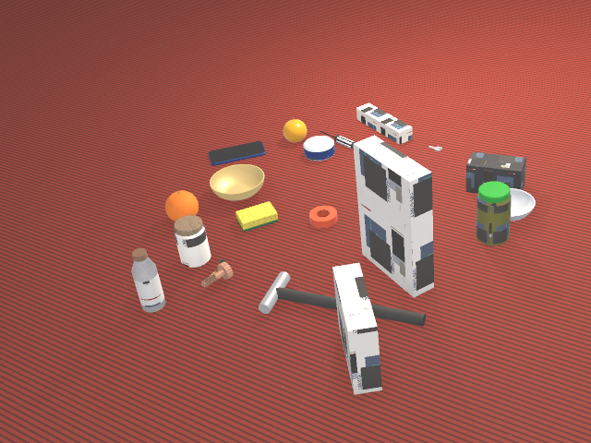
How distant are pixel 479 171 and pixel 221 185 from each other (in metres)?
0.656

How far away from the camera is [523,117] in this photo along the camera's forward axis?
87.72 inches

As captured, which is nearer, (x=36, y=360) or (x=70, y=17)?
(x=36, y=360)

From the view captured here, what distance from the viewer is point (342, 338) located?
1.575 metres

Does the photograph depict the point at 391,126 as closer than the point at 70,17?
Yes

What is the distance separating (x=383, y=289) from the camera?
1.705 meters

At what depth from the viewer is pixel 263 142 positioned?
7.480 feet

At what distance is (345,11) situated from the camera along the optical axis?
3.026 meters

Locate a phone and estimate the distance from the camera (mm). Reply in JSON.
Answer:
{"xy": [236, 153], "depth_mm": 2229}

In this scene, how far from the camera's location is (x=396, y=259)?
1.674 m

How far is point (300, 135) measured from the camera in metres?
2.226

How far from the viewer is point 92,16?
10.838ft

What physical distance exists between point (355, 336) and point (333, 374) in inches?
6.38

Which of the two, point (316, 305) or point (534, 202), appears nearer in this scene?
point (316, 305)

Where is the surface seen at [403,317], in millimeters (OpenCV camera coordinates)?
(214, 190, 1599)

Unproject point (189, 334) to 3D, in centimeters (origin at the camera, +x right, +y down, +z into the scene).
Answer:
(-21.8, 23.3, 165.9)

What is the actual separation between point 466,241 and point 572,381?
45.2cm

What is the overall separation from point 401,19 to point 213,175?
1180 millimetres
